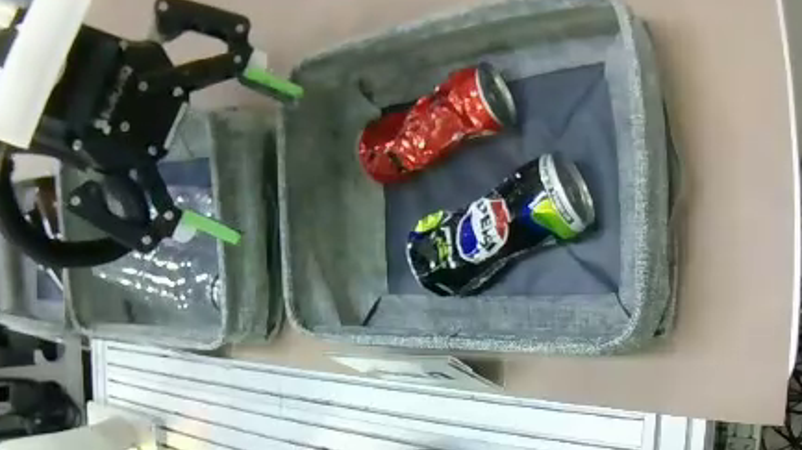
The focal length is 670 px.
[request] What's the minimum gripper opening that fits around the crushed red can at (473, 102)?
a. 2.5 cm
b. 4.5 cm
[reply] b. 4.5 cm
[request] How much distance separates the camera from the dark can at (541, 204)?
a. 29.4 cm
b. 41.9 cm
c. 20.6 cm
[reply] b. 41.9 cm
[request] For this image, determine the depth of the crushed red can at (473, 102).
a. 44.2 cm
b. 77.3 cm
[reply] a. 44.2 cm
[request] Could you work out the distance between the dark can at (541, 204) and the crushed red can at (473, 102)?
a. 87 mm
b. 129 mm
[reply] a. 87 mm
